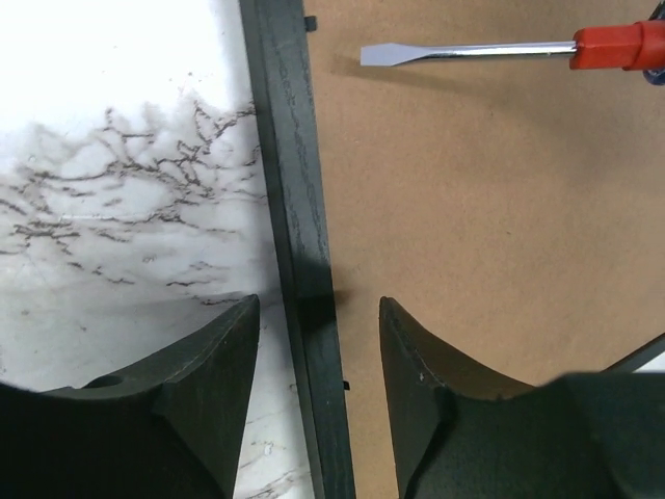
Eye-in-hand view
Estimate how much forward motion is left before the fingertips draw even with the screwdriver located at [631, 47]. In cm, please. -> 3.1
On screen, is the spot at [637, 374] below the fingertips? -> yes
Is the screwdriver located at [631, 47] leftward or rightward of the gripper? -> right
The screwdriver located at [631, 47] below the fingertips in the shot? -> no
